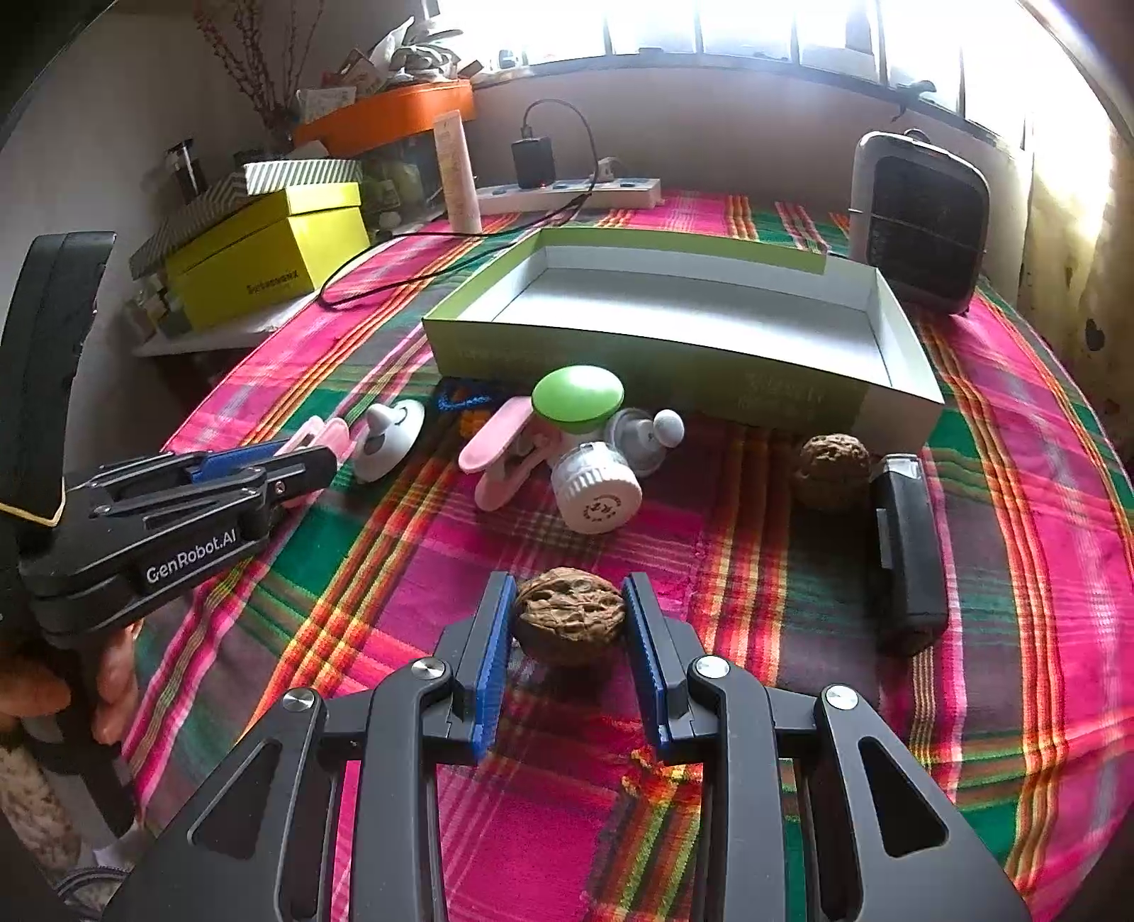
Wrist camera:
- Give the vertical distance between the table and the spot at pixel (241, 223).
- approximately 0.113 m
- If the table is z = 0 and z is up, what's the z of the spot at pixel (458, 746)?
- approximately 0.048 m
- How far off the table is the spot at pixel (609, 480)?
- approximately 0.025 m
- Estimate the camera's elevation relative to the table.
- approximately 0.125 m
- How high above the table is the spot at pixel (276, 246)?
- approximately 0.067 m
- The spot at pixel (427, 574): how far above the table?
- approximately 0.000 m
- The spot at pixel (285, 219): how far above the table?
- approximately 0.093 m
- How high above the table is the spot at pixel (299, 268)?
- approximately 0.032 m
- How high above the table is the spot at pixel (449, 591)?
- approximately 0.000 m
